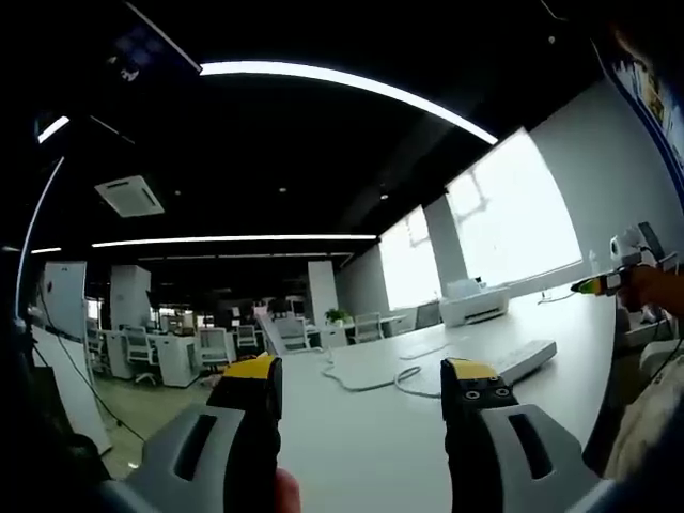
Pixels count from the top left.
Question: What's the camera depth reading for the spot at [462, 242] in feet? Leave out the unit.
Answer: 10.1

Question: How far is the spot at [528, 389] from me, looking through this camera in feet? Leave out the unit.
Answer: 0.7

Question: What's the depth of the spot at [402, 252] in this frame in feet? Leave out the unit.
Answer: 14.7

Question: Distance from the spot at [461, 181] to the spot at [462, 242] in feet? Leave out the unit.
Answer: 3.1

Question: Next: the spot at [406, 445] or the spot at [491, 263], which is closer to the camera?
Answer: spot at [406, 445]

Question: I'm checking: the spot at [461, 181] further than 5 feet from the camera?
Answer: Yes.

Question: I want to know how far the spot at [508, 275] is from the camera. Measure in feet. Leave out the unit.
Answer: 7.9

